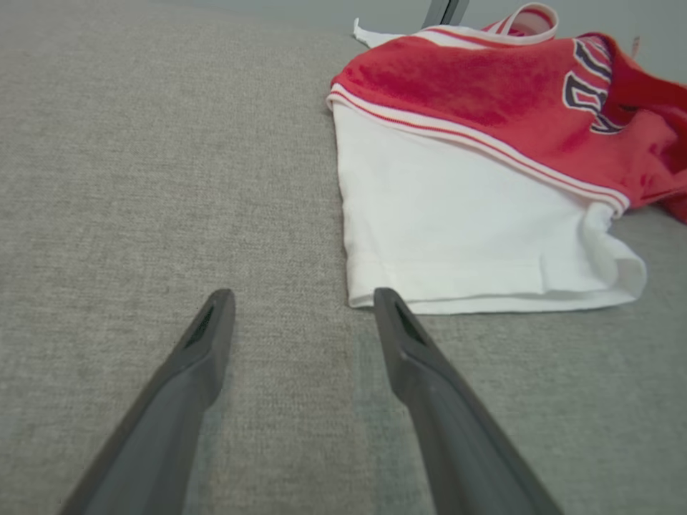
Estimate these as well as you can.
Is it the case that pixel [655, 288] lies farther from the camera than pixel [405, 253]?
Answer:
yes
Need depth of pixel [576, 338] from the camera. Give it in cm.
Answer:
The depth is 13.9 cm.
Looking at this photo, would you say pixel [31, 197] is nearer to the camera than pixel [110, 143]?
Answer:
yes
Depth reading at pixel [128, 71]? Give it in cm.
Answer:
It's about 18.3 cm away.
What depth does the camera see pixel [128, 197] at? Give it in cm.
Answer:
Pixel [128, 197] sits about 12.8 cm away.
